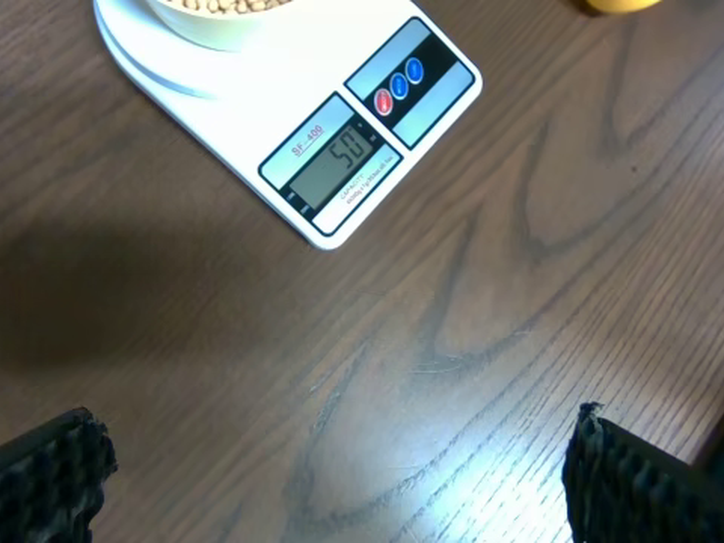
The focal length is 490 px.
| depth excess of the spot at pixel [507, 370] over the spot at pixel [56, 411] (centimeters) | 4.5 |
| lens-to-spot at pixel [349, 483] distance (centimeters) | 26.5 |
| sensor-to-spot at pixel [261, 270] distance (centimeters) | 27.8 |
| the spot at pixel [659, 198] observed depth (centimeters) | 33.0 |
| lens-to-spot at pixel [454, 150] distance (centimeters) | 31.2 |
